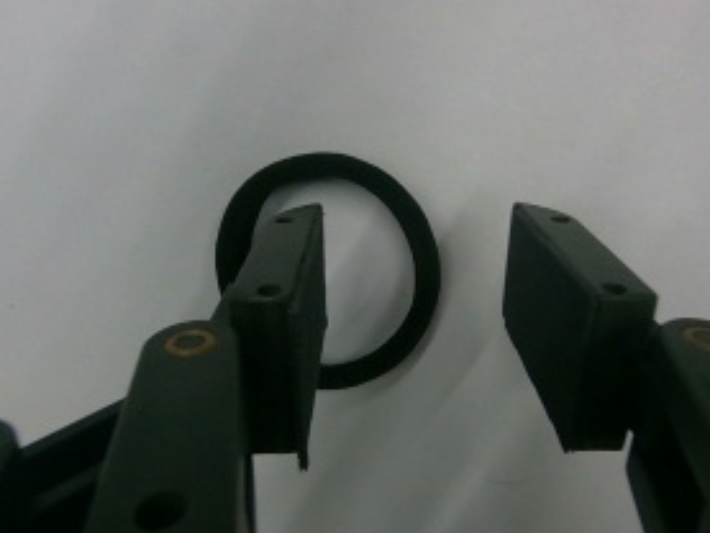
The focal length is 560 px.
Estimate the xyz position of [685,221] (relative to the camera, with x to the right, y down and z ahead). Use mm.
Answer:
(70, -9, 114)

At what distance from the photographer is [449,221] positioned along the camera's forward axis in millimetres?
119

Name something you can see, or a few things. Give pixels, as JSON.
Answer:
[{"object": "black rubber ring", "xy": [331, 165]}]

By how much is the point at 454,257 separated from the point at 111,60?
0.088 metres

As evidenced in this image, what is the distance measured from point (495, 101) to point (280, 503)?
10.0 cm

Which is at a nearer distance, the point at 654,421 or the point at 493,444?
the point at 654,421

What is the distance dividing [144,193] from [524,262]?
8.3 centimetres

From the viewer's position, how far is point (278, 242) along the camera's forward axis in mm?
91

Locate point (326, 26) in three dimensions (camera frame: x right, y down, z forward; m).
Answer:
(-0.006, -0.052, 0.121)

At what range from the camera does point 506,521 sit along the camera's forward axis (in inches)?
4.69

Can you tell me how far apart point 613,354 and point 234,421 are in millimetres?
50

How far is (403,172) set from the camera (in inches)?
4.72

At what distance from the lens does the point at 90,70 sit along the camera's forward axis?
12.6 centimetres

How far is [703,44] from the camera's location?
0.370ft

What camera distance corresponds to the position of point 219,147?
0.124 m

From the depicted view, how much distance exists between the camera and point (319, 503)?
0.405 feet

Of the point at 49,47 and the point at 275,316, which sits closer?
the point at 275,316
